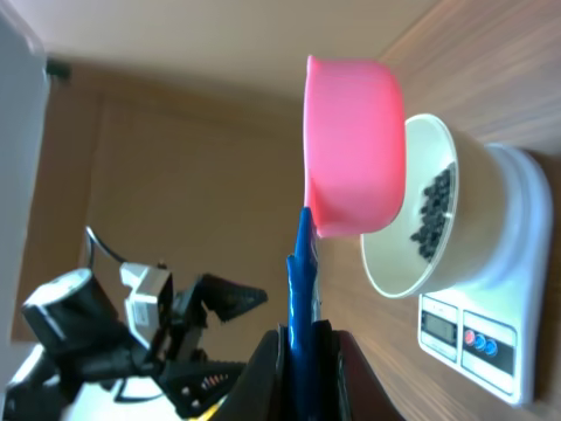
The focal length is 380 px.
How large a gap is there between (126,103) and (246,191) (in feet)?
1.30

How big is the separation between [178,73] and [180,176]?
278 mm

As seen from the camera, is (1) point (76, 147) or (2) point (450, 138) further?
(1) point (76, 147)

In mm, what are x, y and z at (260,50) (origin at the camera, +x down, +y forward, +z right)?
(-346, 824, -43)

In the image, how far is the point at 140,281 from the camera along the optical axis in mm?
373

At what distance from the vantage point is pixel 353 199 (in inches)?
4.89

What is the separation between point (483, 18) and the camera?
0.42m

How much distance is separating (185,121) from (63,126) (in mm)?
317

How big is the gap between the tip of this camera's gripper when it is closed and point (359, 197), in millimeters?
52

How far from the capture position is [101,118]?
1058mm

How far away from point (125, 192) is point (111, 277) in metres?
0.24

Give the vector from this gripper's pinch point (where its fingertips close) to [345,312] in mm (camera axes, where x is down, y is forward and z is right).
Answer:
(157, 607, 115)

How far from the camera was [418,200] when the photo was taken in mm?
410

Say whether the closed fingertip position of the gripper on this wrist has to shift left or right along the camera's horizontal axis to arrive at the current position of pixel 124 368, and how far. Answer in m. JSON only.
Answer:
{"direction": "left", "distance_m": 0.163}

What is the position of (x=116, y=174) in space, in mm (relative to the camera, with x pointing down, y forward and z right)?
(-97, 1068, -444)

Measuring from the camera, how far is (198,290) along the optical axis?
431 mm

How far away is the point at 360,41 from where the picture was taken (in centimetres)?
69.5

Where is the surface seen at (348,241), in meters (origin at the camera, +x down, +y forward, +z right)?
(0.061, 0.738, 0.135)

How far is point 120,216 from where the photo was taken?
1073mm

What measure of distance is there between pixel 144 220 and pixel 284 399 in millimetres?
1065

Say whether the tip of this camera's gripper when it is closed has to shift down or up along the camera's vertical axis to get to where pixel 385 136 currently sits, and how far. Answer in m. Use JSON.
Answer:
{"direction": "up", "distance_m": 0.059}

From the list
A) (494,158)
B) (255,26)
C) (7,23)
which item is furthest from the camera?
(7,23)

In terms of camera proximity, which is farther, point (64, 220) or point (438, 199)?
point (64, 220)

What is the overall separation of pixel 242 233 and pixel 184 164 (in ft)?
0.82

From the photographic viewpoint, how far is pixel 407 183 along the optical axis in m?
0.41

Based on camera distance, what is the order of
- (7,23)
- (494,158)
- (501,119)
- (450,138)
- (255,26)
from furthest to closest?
1. (7,23)
2. (255,26)
3. (501,119)
4. (494,158)
5. (450,138)

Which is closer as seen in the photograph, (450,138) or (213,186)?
(450,138)
